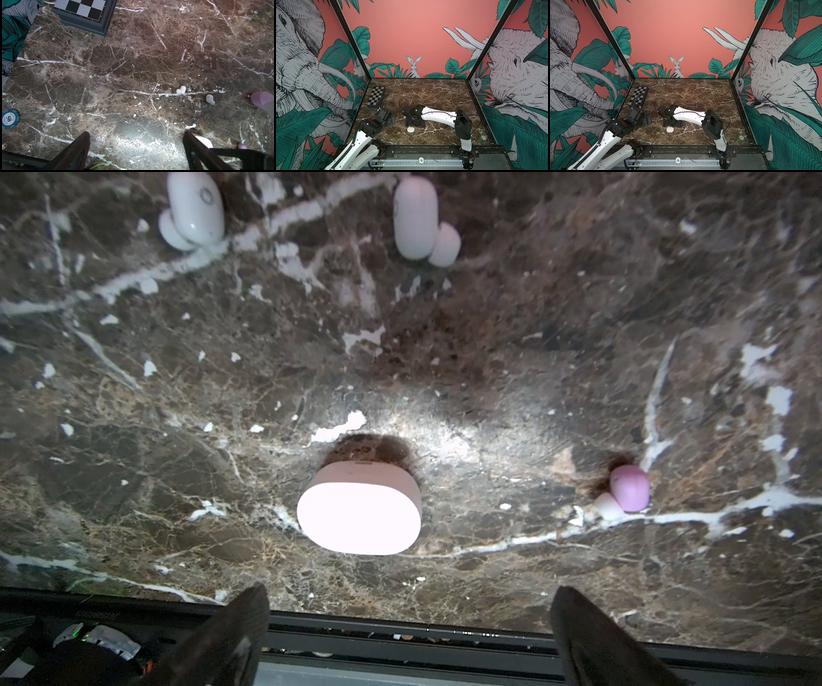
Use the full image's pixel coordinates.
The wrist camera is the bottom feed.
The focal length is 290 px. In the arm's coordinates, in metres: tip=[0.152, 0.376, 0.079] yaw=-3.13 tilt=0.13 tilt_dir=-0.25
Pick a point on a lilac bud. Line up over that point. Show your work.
Lilac bud: pixel (628, 489)
Where the gripper would land: (415, 513)
Error right in the picture ≈ 0.095 m
Error up in the picture ≈ 0.011 m
Picture right, in the arm's axes = (cos(yaw), sin(yaw)) = (cos(-3.13), sin(-3.13)) = (-1.000, -0.012)
Picture up, in the arm's axes = (-sin(yaw), cos(yaw)) = (0.012, -1.000)
Move = error right × picture right + error up × picture up = 0.095 × (-1.000, -0.012) + 0.011 × (0.012, -1.000) = (-0.095, -0.012) m
New position = tip + move = (0.152, 0.376) + (-0.095, -0.012) = (0.057, 0.364) m
Length of the move = √((-0.095)² + (-0.012)²) = 0.096 m
Already lined up (within 0.02 m)? 0.096 ≥ 0.02, so no
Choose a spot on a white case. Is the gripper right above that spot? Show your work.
White case: pixel (360, 515)
Where the gripper would land: (415, 513)
Error right in the picture ≈ -0.026 m
Error up in the picture ≈ -0.002 m
Picture right, in the arm's axes = (cos(yaw), sin(yaw)) = (cos(-3.13), sin(-3.13)) = (-1.000, -0.012)
Picture up, in the arm's axes = (-sin(yaw), cos(yaw)) = (0.012, -1.000)
Move = error right × picture right + error up × picture up = -0.026 × (-1.000, -0.012) + (-0.002) × (0.012, -1.000) = (0.026, 0.002) m
New position = tip + move = (0.152, 0.376) + (0.026, 0.002) = (0.178, 0.378) m
Length of the move = √(0.026² + 0.002²) = 0.026 m
Lined up (within 0.02 m)? 0.026 ≥ 0.02, so no
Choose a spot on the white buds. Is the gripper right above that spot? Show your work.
White buds: pixel (196, 209)
Where the gripper would land: (415, 513)
Error right in the picture ≈ -0.079 m
Error up in the picture ≈ 0.111 m
Picture right, in the arm's axes = (cos(yaw), sin(yaw)) = (cos(-3.13), sin(-3.13)) = (-1.000, -0.012)
Picture up, in the arm's axes = (-sin(yaw), cos(yaw)) = (0.012, -1.000)
Move = error right × picture right + error up × picture up = -0.079 × (-1.000, -0.012) + 0.111 × (0.012, -1.000) = (0.080, -0.110) m
New position = tip + move = (0.152, 0.376) + (0.080, -0.110) = (0.232, 0.266) m
Length of the move = √(0.080² + (-0.110)²) = 0.136 m
Lined up (within 0.02 m)? 0.136 ≥ 0.02, so no
